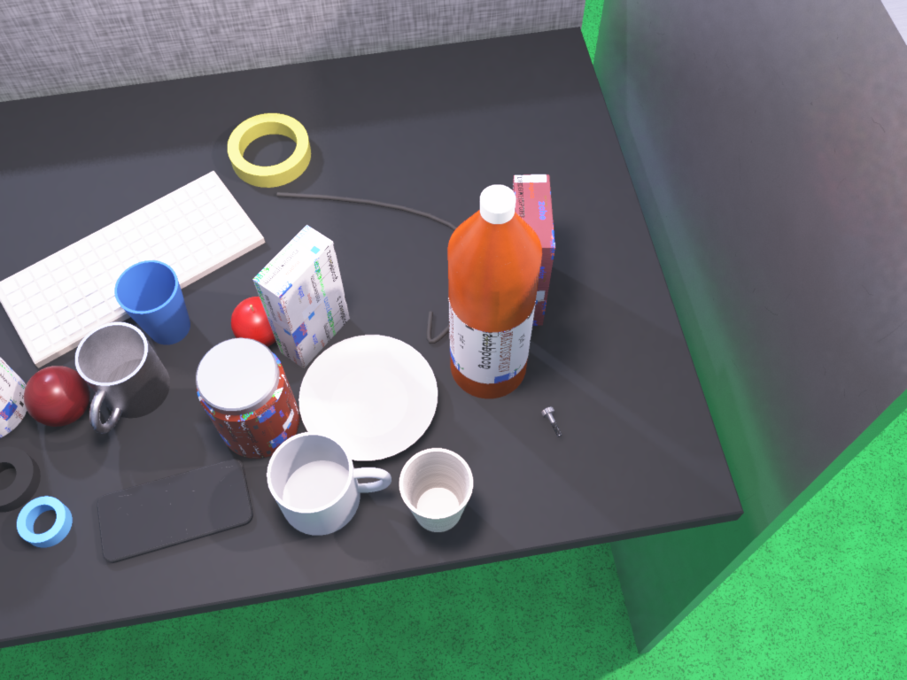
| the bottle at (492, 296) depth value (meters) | 0.823 |
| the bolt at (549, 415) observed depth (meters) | 0.998 |
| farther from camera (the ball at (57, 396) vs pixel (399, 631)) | pixel (399, 631) |
